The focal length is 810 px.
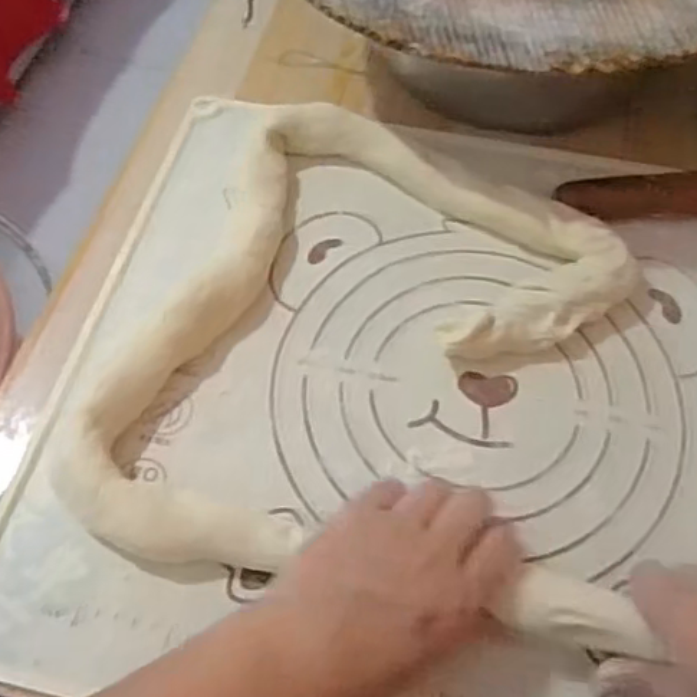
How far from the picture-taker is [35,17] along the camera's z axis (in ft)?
4.172

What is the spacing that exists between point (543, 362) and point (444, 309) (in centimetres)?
6.7

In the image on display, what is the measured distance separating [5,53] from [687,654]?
1.278 meters

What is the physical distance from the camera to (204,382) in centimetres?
48.1

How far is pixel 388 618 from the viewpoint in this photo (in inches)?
13.71

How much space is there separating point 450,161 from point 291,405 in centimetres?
19.2

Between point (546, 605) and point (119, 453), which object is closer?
point (546, 605)

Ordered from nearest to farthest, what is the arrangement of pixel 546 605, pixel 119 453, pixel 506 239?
pixel 546 605
pixel 119 453
pixel 506 239

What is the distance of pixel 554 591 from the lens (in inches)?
15.42

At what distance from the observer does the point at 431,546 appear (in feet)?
1.189

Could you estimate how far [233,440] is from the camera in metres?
0.463

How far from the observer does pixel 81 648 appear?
0.408 meters

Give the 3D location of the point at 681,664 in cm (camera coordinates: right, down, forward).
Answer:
(13.9, 13.1, 35.2)

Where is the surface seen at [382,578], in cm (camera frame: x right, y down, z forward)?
(1.5, 9.6, 35.2)

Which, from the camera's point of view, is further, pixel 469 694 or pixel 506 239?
pixel 506 239

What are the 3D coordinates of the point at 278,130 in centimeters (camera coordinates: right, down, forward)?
(-4.8, -14.9, 54.1)

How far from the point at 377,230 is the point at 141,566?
254mm

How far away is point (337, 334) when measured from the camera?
0.495 m

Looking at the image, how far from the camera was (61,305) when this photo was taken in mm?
506

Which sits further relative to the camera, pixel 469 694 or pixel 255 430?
pixel 255 430

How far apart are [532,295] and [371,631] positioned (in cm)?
22.0

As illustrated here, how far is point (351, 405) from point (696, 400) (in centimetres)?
19.9

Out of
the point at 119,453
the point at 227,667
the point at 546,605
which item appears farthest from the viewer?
the point at 119,453
